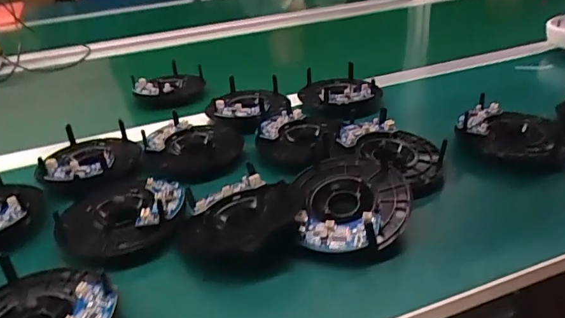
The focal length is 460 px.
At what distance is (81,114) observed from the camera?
24.95 inches

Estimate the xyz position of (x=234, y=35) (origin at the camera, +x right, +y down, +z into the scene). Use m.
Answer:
(-0.115, -0.295, 1.093)

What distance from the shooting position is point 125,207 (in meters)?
0.377

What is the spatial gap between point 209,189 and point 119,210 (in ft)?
0.295

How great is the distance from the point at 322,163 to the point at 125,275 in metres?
0.180

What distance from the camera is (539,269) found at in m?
0.313

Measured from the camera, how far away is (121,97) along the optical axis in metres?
0.629

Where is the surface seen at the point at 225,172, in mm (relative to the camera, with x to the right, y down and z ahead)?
(-55, 13, 435)

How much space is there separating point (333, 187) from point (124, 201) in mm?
176

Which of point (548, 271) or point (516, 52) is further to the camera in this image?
point (516, 52)

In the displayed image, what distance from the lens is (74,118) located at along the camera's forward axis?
0.636m

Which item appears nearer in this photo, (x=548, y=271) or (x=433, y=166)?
(x=548, y=271)

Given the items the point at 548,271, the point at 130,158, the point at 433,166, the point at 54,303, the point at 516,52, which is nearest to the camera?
the point at 54,303

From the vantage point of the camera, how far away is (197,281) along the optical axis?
310 mm

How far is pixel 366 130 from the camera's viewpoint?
0.449 meters

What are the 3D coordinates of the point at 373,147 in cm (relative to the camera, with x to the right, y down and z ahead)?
(8.7, -1.1, 44.1)

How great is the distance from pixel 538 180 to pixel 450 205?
90mm

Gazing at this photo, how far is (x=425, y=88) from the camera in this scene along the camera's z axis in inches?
25.93

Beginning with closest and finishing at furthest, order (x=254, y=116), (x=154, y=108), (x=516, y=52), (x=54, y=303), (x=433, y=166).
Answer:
1. (x=54, y=303)
2. (x=433, y=166)
3. (x=254, y=116)
4. (x=154, y=108)
5. (x=516, y=52)

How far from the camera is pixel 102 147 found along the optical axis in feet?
1.576

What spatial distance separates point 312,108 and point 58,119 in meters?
0.371

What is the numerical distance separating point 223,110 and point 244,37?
64.5 cm

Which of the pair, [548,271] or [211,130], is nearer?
[548,271]
